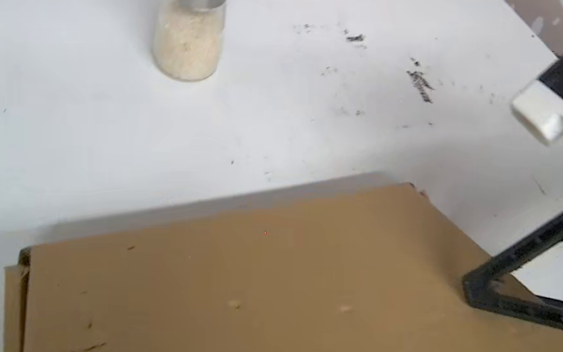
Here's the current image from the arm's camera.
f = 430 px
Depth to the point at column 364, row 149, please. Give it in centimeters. 42.4 cm.
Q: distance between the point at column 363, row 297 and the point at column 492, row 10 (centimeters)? 58.3 cm.
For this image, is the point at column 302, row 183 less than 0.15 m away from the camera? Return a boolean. False
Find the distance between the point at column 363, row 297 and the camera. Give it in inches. 9.7 in.
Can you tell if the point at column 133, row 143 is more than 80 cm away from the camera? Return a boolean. False
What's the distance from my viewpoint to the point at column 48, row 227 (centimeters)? 29.7 cm.
